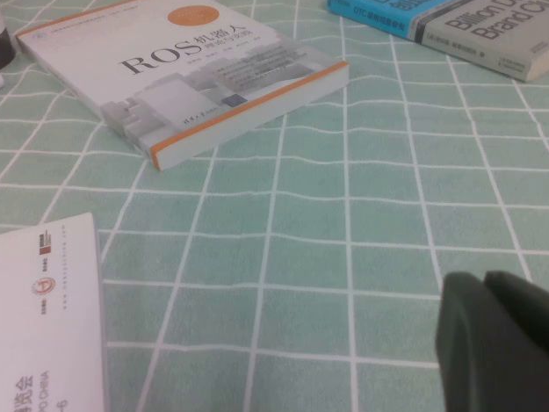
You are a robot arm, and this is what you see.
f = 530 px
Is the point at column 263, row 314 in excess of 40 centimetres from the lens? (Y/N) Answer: N
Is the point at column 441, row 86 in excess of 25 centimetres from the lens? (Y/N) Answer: Y
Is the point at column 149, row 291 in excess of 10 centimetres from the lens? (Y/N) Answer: Y
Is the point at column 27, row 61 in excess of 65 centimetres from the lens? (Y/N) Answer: N
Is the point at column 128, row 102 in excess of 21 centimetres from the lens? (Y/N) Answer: Y
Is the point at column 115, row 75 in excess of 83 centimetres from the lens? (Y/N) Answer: N
